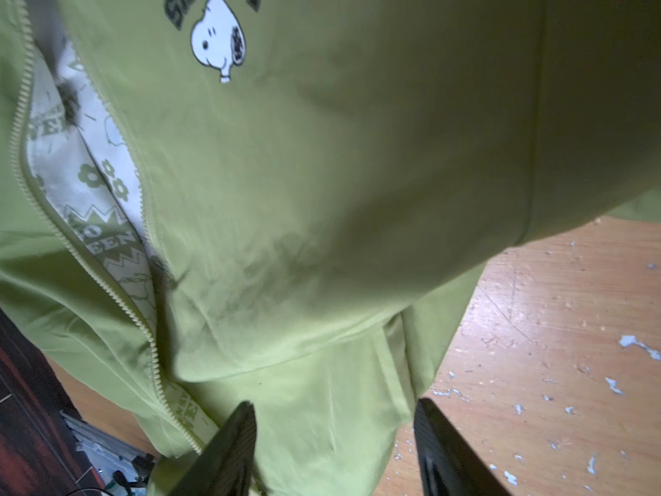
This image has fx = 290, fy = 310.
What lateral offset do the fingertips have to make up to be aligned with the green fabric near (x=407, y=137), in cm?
right by 3 cm
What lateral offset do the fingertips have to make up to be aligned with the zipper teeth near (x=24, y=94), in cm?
left by 16 cm
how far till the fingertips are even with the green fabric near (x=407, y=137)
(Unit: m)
about 0.05 m
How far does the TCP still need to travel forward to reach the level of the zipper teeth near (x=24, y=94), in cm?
about 11 cm
